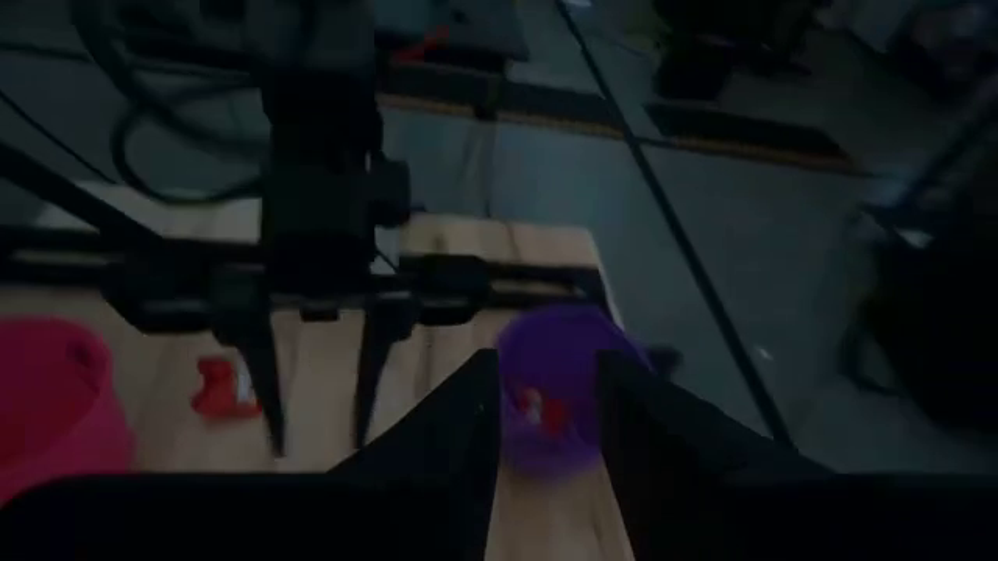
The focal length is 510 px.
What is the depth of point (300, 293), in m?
0.272
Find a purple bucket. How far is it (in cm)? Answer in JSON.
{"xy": [549, 343], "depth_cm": 55.7}
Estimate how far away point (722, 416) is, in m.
0.074
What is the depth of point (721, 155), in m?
3.168
